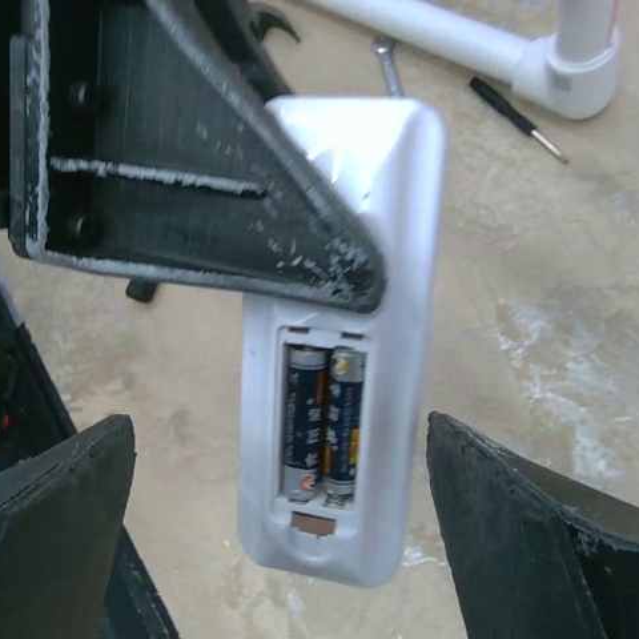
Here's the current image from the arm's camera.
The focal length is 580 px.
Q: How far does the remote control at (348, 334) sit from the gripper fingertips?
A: 0.032 m away.
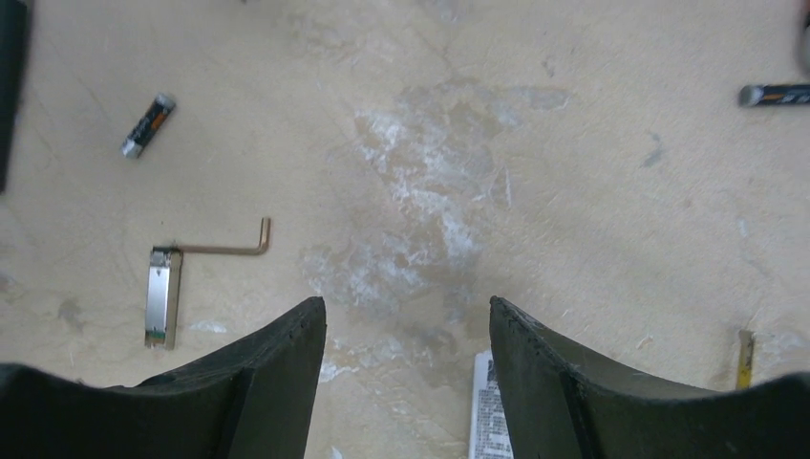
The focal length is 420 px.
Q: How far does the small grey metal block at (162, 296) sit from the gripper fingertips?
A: 0.163 m away.
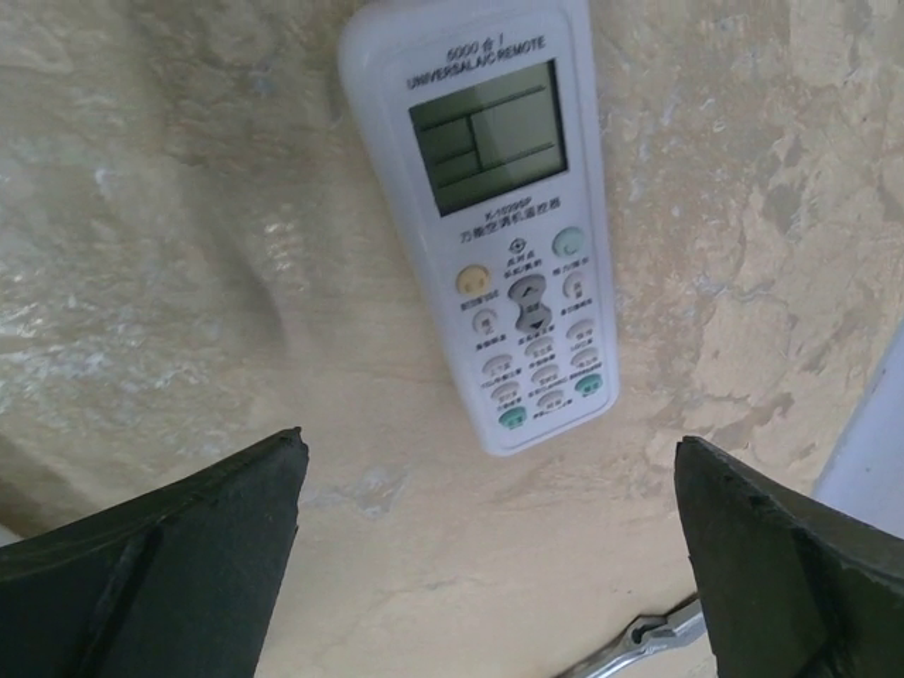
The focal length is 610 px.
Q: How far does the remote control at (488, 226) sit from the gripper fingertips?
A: 0.052 m away.
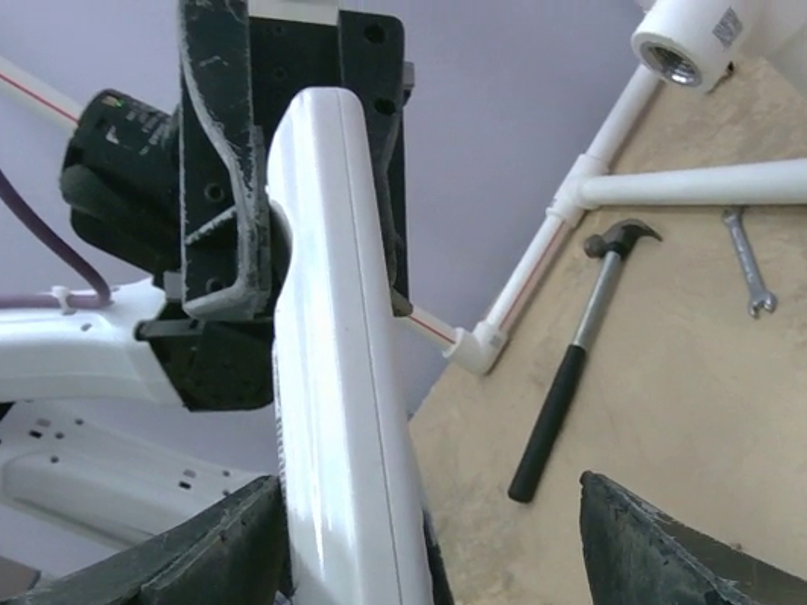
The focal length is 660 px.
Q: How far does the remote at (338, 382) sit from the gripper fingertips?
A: 0.043 m away.
